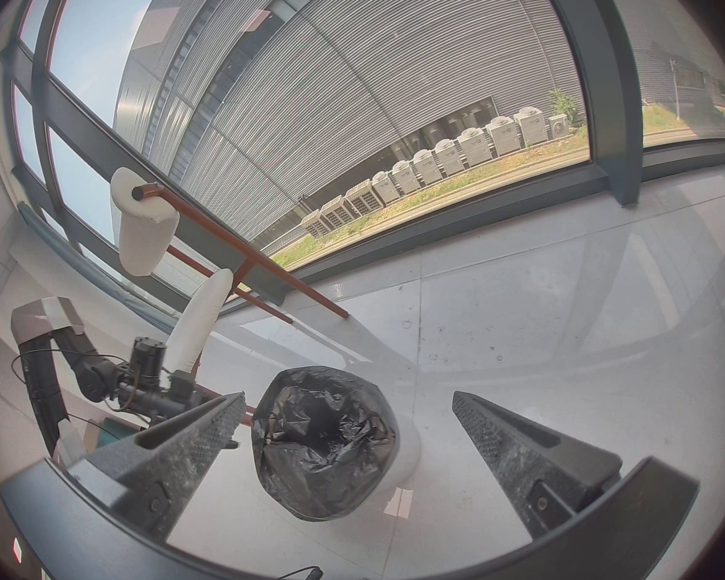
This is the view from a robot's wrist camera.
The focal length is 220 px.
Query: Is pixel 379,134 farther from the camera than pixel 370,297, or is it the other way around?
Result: Pixel 370,297.
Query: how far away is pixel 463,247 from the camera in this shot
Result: ~25.1 inches.
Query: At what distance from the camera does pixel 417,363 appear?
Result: ~20.9 inches.
